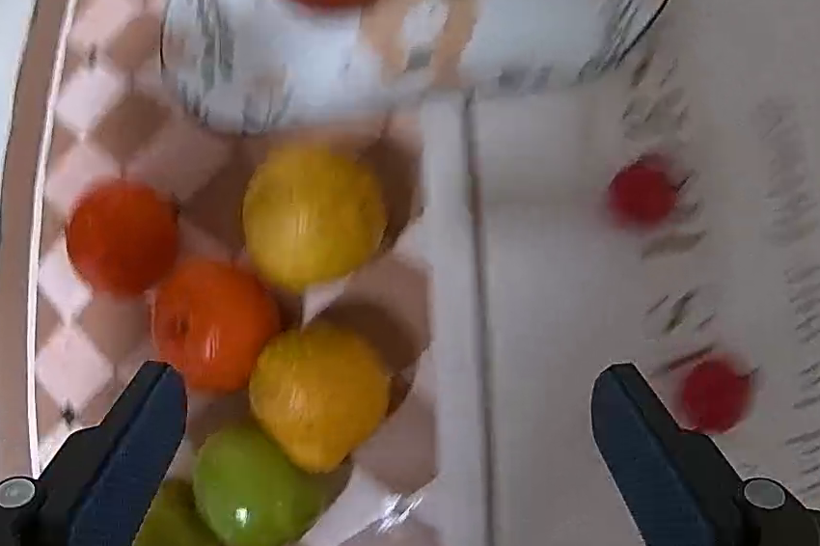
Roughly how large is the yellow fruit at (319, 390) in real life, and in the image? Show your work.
Real size ≈ 5.5 cm
Edges: (272, 340), (365, 440)
Apparent size = √((365 − 272)² + (440 − 340)²) = 137 px
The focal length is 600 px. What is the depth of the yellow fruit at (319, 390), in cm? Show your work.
Depth = focal length × real size ÷ apparent size = 600 × 5.5 ÷ 137 = 24.1 cm
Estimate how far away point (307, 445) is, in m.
0.222
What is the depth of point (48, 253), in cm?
34.4
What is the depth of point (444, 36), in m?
0.282
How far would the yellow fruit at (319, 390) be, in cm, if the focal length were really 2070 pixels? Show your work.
Depth = focal length × real size ÷ apparent size = 2070 × 5.5 ÷ 137 = 83.1 cm
